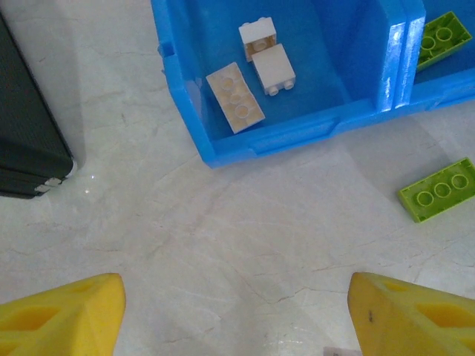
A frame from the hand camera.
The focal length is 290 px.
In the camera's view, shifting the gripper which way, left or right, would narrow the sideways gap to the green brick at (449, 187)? right
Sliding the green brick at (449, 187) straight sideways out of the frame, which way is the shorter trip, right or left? right
